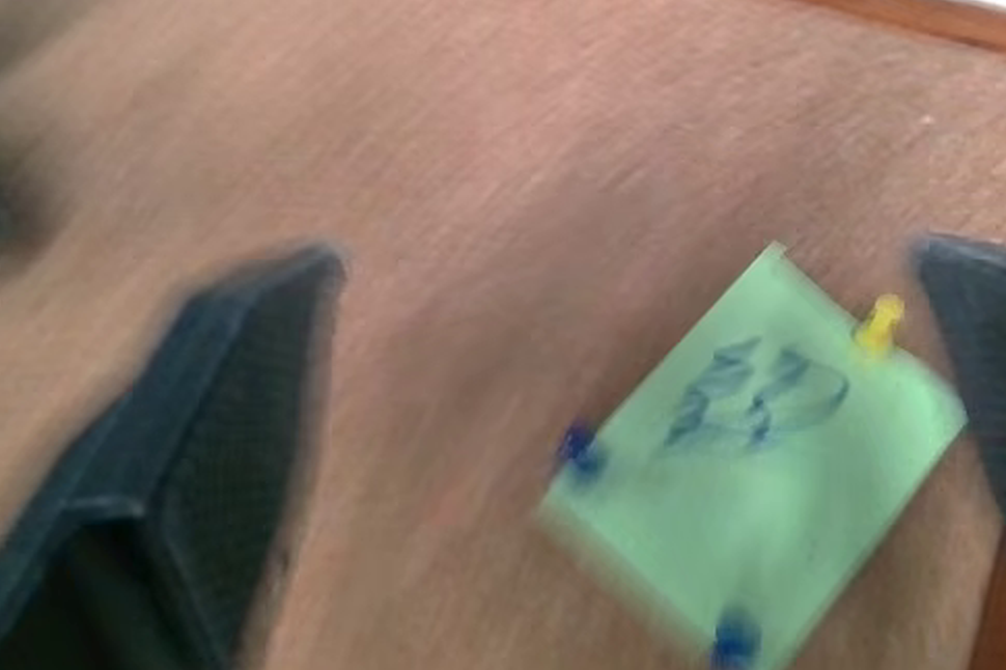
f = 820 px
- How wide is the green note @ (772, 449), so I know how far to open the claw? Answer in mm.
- 53 mm.
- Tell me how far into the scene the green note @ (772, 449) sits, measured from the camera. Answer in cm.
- 16.4 cm.
